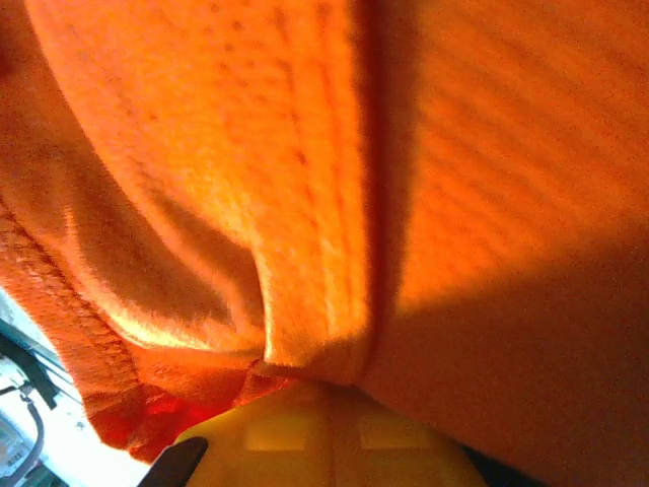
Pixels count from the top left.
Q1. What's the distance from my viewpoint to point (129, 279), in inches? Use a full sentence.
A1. From where the picture was taken, point (129, 279) is about 3.8 in away.

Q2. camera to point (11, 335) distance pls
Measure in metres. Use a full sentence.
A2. From where the picture was taken, point (11, 335) is about 0.285 m away.

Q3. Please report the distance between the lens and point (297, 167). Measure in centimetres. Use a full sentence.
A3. From where the picture was taken, point (297, 167) is about 6.2 cm away.

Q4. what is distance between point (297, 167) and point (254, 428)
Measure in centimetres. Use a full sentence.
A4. Measured in 3D, the distance from point (297, 167) to point (254, 428) is 4.5 cm.

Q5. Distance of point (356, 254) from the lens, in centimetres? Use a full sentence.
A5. The camera is separated from point (356, 254) by 6.3 cm.

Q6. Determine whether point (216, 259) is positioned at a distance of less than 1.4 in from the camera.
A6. no

